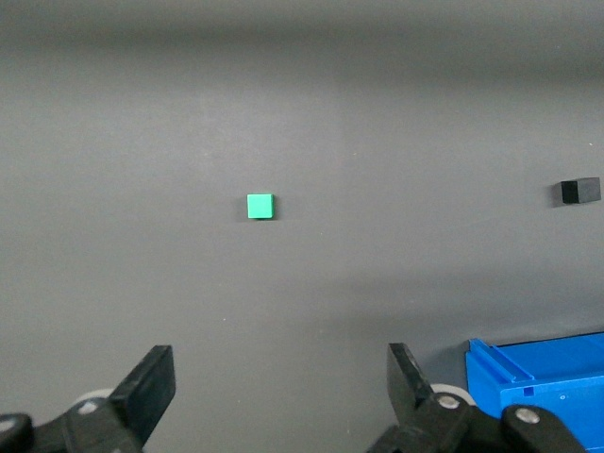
- Tell the distance of the fingers tips to the green cube @ (259, 202). Reply in plain English.
- I estimate 400 mm.
